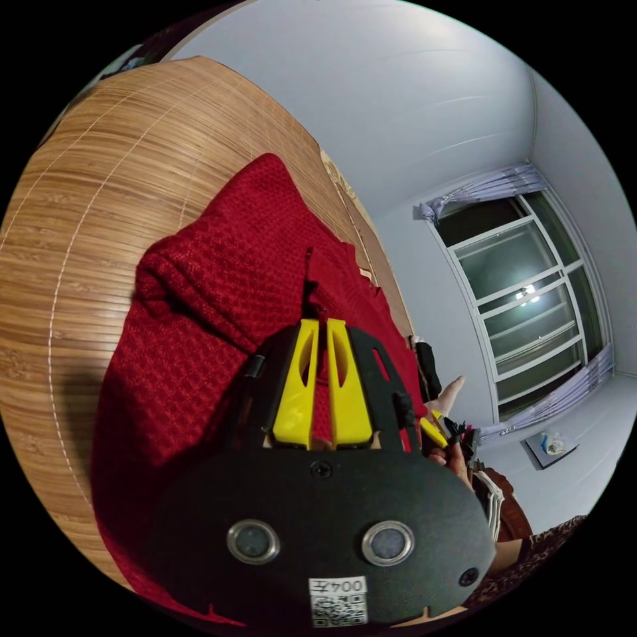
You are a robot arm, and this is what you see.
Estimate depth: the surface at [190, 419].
About 3.0in

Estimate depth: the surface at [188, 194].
About 4.2in

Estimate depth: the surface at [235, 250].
About 4.0in

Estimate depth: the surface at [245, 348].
About 4.7in

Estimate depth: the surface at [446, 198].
About 68.3in

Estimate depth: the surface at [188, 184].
About 4.2in

